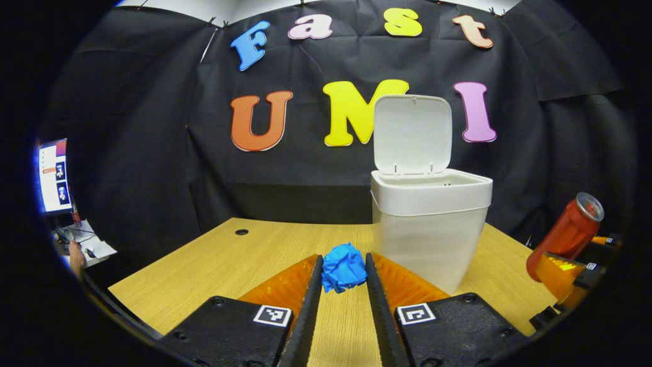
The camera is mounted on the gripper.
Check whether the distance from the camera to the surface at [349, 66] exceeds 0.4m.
yes

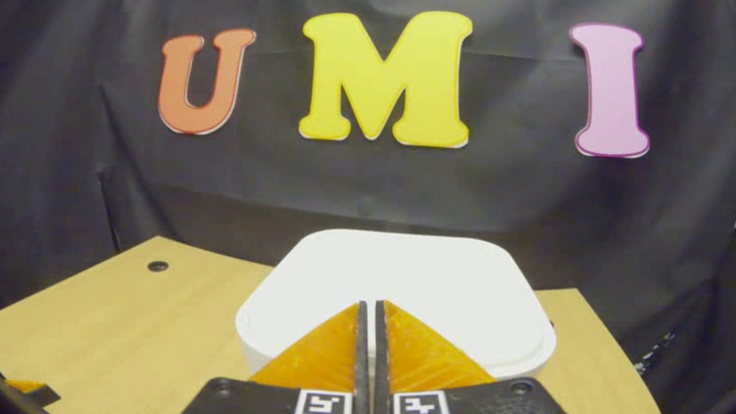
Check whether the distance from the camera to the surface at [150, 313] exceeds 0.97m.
no

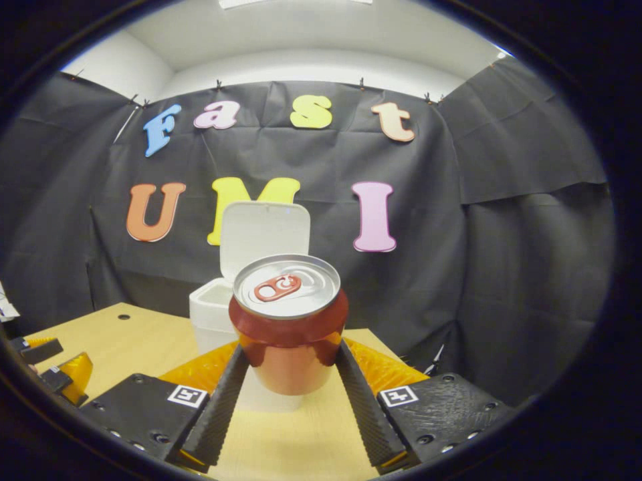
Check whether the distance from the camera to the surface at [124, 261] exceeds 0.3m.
yes

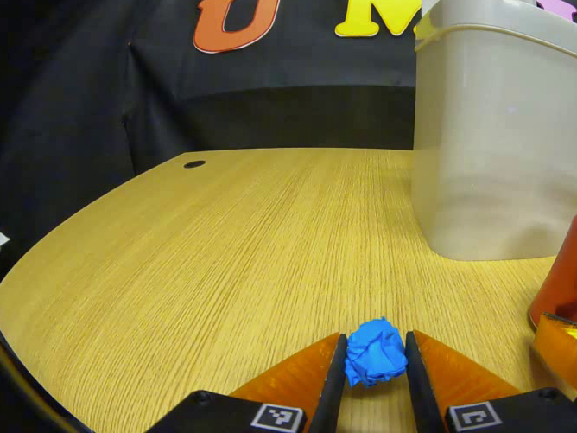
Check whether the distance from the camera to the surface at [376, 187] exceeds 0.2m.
yes

